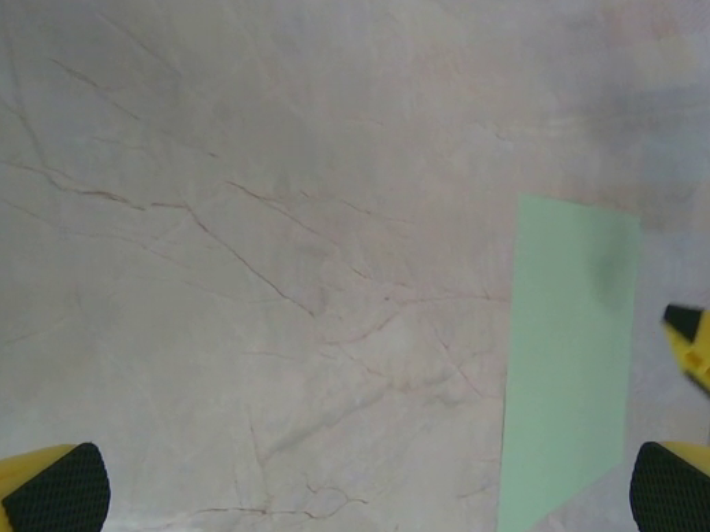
Operator: What's the camera depth reading for the point at (188, 165)?
Robot: Roughly 15.2 cm.
Operator: So which is further, the point at (555, 509) or the point at (659, 381)?
Robot: The point at (659, 381).
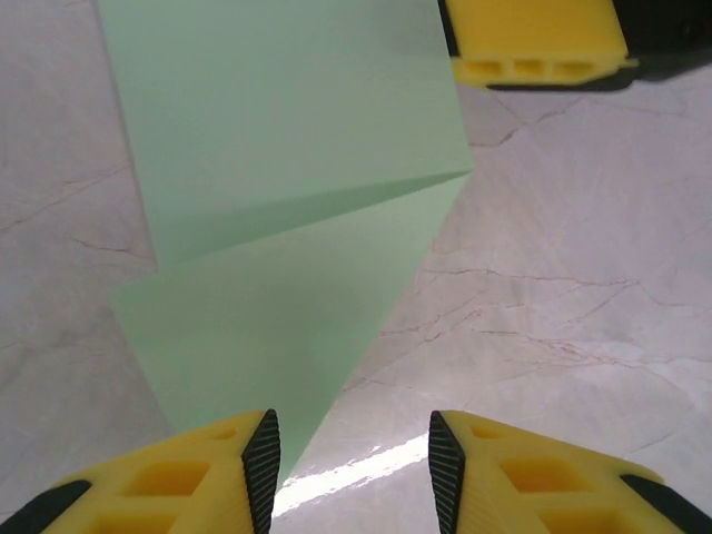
Operator: What's the camera depth reading for the point at (226, 152)?
Robot: Roughly 14.6 cm.
Operator: So which is further, the point at (531, 315) or the point at (105, 391)?
Robot: The point at (531, 315).
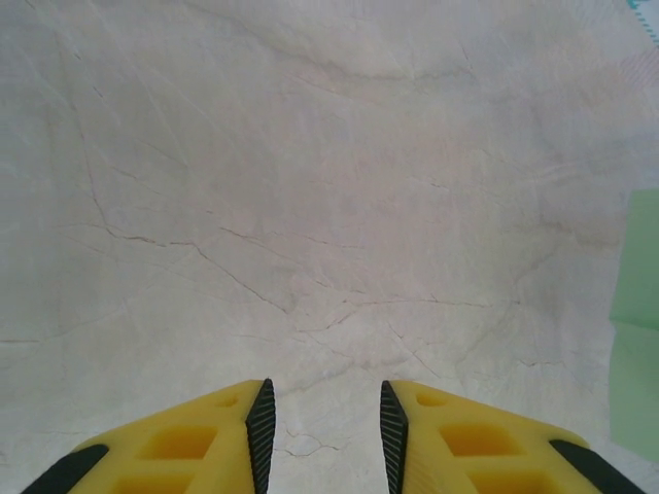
Operator: What's the camera depth reading for the point at (392, 444)?
Robot: Roughly 8.1 cm.
Operator: So which is further, the point at (112, 336) or the point at (155, 420)?
Robot: The point at (112, 336).
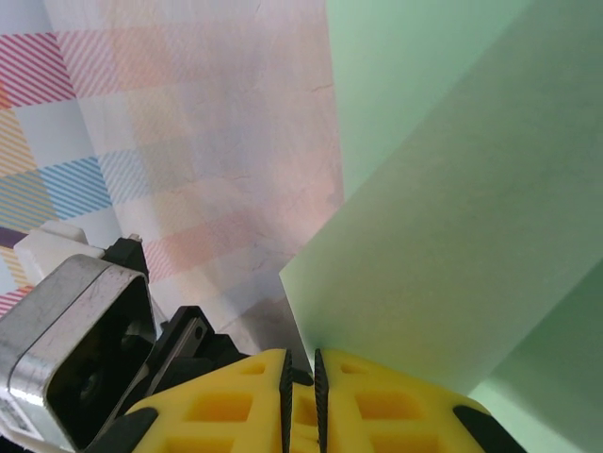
Operator: What's the camera depth reading for the point at (170, 378)?
Robot: Roughly 14.7 cm.
Operator: So which is further, the point at (435, 203) or the point at (237, 41)?
Robot: The point at (237, 41).
